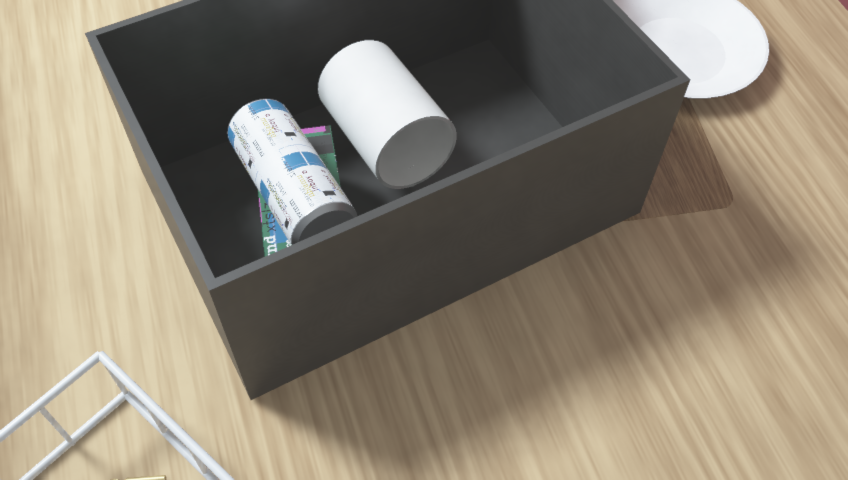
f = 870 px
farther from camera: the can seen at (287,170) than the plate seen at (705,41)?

no

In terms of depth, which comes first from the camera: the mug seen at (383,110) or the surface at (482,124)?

mug seen at (383,110)

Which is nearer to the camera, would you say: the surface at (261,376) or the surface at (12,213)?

surface at (261,376)

